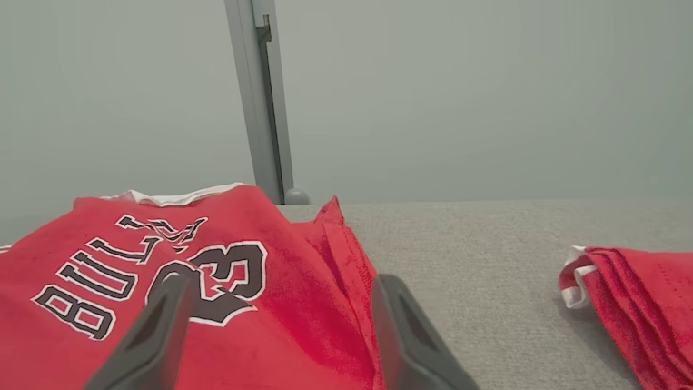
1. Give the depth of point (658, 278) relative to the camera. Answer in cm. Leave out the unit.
21.9
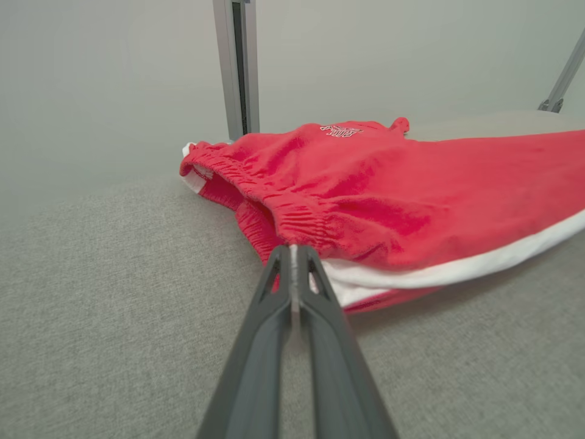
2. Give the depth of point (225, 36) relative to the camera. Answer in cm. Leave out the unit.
50.3
